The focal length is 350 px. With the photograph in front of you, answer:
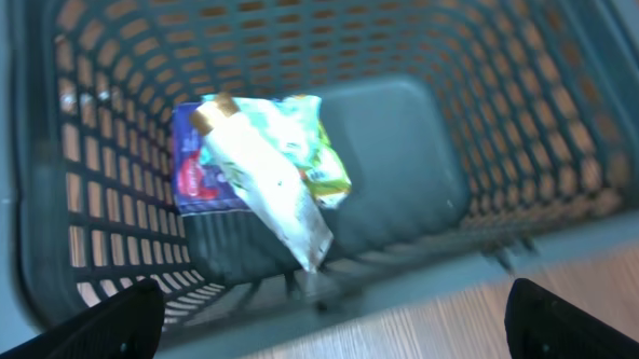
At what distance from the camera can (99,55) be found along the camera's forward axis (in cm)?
28.4

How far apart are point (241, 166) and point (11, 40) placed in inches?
7.45

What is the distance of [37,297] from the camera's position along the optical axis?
6.94 inches

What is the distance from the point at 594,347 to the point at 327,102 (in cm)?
44.3

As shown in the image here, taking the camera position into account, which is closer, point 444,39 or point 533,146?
point 533,146

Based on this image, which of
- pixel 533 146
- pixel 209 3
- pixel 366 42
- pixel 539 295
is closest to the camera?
pixel 539 295

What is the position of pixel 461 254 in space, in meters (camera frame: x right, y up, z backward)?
(0.084, -0.045, -0.206)

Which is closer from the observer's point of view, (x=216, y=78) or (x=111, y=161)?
(x=111, y=161)

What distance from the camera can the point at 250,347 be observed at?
0.561 feet

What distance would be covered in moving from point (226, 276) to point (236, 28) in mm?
271

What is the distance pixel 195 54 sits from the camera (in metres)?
0.357

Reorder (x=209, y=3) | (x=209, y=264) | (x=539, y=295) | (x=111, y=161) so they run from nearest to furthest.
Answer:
(x=539, y=295), (x=111, y=161), (x=209, y=3), (x=209, y=264)

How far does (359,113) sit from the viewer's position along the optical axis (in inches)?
18.99

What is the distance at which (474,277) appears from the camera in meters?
0.196

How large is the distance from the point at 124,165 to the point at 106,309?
26.0cm

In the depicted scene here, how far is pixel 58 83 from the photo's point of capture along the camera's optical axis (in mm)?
235

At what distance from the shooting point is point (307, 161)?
396 millimetres

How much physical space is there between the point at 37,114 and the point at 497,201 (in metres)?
0.423

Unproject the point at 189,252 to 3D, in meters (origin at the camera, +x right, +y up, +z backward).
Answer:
(-0.147, -0.083, -0.401)

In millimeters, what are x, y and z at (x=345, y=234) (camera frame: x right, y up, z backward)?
(33, -68, -438)

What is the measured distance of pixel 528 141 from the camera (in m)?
0.345

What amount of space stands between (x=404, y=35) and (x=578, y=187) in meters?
0.230

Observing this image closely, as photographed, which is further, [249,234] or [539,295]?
[249,234]
